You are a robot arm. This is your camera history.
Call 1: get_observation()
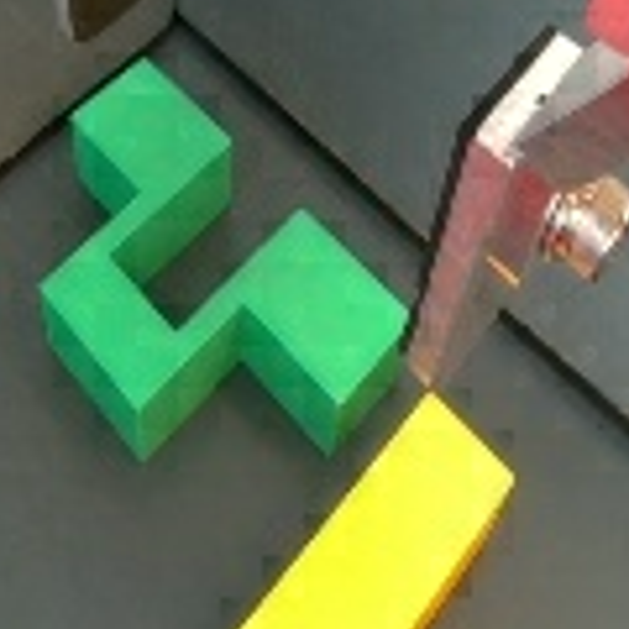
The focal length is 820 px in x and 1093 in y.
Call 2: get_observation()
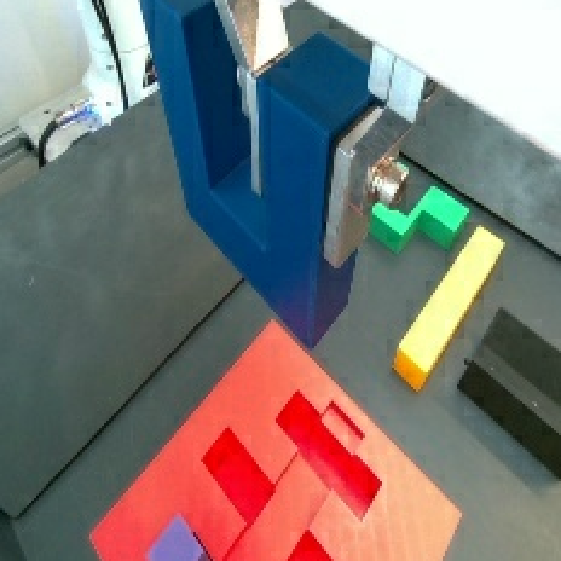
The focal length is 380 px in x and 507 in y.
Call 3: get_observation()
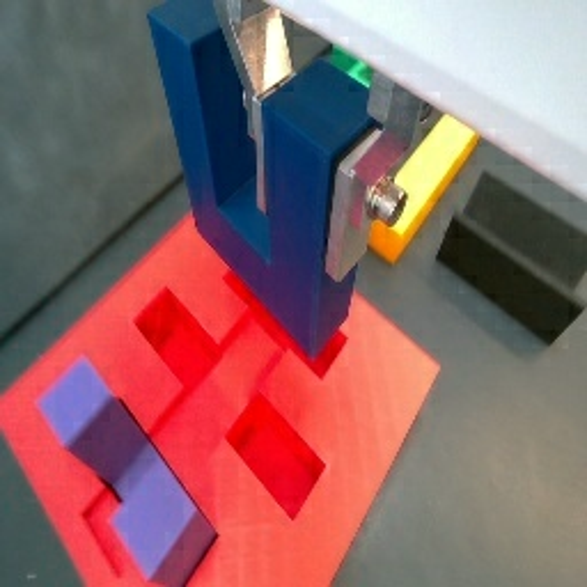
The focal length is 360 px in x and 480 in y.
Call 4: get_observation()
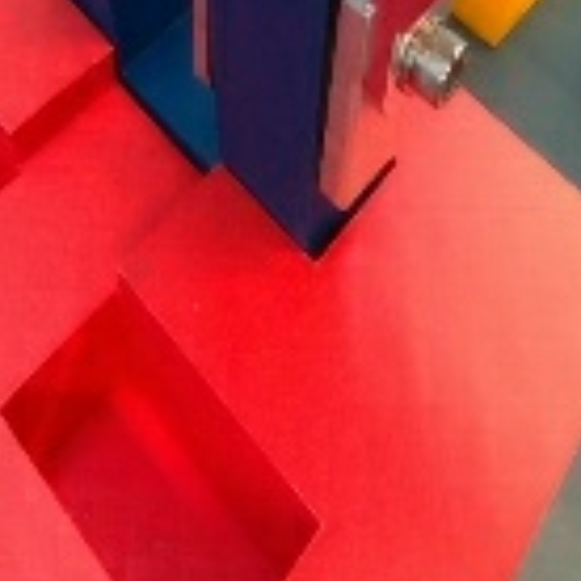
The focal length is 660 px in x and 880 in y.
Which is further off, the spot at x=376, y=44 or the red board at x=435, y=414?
The red board at x=435, y=414
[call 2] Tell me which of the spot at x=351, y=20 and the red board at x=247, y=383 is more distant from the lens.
The red board at x=247, y=383
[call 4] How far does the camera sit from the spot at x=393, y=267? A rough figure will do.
~16 centimeters
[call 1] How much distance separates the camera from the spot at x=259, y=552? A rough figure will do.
~31 centimeters
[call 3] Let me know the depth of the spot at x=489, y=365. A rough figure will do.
~32 centimeters
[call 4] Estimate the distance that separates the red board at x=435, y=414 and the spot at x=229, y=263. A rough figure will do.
~5 centimeters
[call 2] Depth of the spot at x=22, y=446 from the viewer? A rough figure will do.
~38 centimeters
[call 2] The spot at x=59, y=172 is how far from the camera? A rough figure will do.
~40 centimeters
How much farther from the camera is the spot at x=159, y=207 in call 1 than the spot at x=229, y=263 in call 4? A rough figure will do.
19 centimeters
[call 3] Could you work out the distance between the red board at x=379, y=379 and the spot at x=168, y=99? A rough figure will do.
~19 centimeters
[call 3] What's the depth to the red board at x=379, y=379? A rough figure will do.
~26 centimeters
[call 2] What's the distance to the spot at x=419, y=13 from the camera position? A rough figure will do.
~7 centimeters
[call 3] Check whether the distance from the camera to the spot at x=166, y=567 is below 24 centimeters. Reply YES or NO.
YES
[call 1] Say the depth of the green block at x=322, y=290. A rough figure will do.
~33 centimeters
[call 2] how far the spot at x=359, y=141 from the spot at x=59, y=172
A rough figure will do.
~39 centimeters
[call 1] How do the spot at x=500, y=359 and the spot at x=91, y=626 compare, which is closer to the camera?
The spot at x=91, y=626
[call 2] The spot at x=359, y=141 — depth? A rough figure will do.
~12 centimeters
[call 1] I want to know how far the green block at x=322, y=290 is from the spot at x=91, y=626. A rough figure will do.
~13 centimeters
